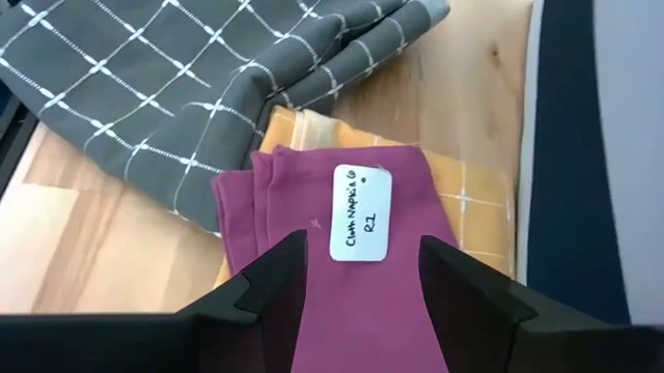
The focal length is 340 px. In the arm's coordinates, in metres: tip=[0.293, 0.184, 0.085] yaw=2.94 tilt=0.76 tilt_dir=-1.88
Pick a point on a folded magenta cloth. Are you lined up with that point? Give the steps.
Folded magenta cloth: pixel (362, 300)
Going straight down, the gripper lands at: (339, 277)
Gap right in the image ≈ 0.013 m
Gap up in the image ≈ -0.012 m
Image right, in the arm's axes = (cos(yaw), sin(yaw)) = (cos(2.94), sin(2.94)) = (-0.980, 0.200)
Image up, in the arm's axes = (-sin(yaw), cos(yaw)) = (-0.200, -0.980)
Move = gap right × image right + gap up × image up = 0.013 × (-0.980, 0.200) + (-0.012) × (-0.200, -0.980) = (-0.010, 0.014) m
Target = tip + move = (0.293, 0.184) + (-0.010, 0.014) = (0.283, 0.198) m
Distance to move = √((-0.010)² + 0.014²) = 0.017 m
Lined up (within 0.02 m)? 0.017 < 0.02, so yes
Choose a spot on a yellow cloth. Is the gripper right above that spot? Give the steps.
Yellow cloth: pixel (472, 197)
Going straight down, the gripper lands at: (339, 277)
Gap right in the image ≈ 0.094 m
Gap up in the image ≈ 0.057 m
Image right, in the arm's axes = (cos(yaw), sin(yaw)) = (cos(2.94), sin(2.94)) = (-0.980, 0.200)
Image up, in the arm's axes = (-sin(yaw), cos(yaw)) = (-0.200, -0.980)
Move = gap right × image right + gap up × image up = 0.094 × (-0.980, 0.200) + 0.057 × (-0.200, -0.980) = (-0.104, -0.037) m
Target = tip + move = (0.293, 0.184) + (-0.104, -0.037) = (0.189, 0.147) m
Distance to move = √((-0.104)² + (-0.037)²) = 0.110 m
Lined up (within 0.02 m)? 0.110 ≥ 0.02, so no
